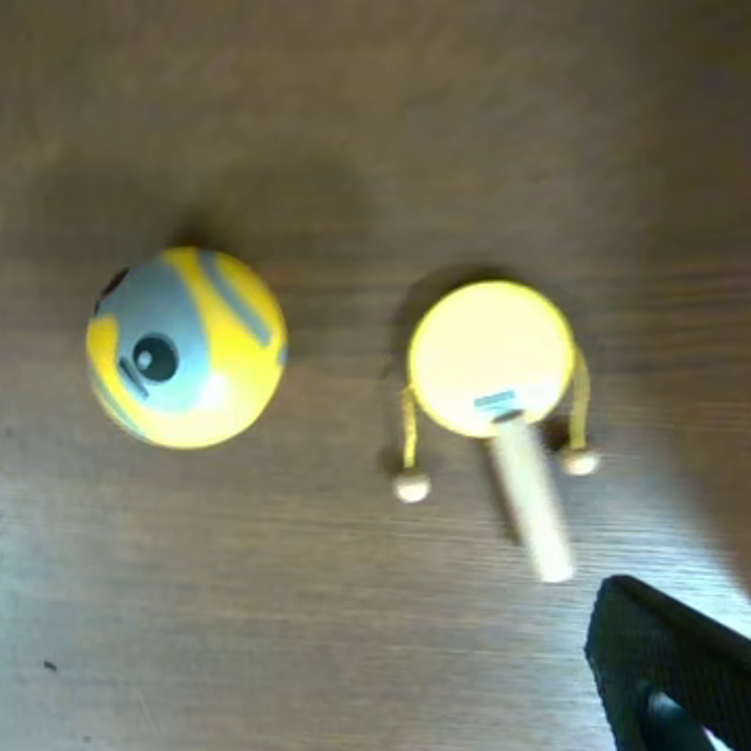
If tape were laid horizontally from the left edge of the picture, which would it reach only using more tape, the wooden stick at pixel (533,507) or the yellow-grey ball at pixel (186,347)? The wooden stick.
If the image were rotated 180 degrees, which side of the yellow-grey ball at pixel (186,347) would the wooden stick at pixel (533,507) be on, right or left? Left.
